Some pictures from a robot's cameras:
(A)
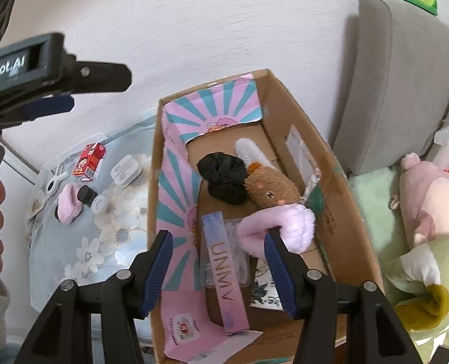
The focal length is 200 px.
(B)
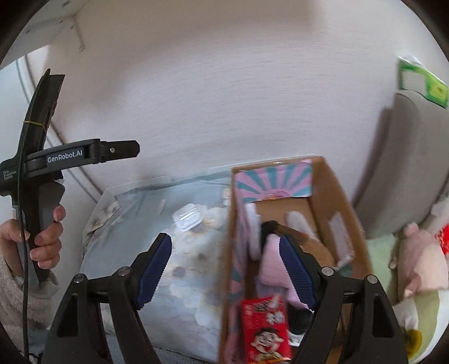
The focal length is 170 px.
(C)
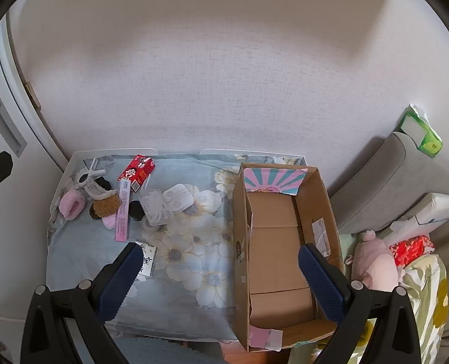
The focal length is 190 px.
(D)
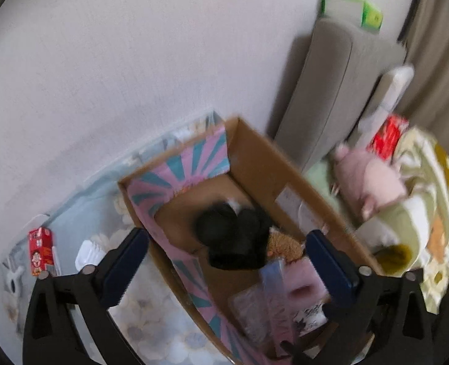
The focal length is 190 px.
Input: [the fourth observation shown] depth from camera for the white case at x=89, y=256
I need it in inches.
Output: 8.5
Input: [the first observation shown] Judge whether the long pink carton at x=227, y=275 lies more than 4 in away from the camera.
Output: yep
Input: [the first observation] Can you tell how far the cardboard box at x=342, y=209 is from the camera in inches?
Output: 5.7
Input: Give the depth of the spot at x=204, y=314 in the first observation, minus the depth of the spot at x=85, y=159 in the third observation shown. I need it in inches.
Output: -8.9
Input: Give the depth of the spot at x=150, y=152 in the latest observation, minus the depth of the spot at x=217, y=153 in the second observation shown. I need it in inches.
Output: -4.0
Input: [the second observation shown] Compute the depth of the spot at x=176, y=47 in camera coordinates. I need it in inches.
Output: 9.1
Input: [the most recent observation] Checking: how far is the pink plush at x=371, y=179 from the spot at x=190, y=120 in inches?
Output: 20.4
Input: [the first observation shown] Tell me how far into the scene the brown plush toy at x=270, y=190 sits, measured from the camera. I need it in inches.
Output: 8.4
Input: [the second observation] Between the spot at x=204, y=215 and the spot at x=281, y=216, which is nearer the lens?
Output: spot at x=281, y=216
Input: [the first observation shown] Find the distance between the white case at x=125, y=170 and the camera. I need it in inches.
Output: 13.2
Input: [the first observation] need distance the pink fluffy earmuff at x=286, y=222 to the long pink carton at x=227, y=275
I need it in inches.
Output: 2.9
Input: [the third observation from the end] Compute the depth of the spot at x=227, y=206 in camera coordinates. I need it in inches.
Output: 15.0
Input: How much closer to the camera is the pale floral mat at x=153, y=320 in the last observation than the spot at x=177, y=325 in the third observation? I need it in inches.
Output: 2.7
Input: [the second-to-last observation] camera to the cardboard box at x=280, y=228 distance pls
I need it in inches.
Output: 14.7
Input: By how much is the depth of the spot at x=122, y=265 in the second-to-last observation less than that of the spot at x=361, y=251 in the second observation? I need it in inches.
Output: 3.3
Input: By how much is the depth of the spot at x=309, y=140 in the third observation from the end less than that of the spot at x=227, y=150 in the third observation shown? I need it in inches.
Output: 3.0
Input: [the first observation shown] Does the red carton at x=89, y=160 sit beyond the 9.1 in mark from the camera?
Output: yep
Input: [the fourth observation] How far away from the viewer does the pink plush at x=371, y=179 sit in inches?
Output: 17.3
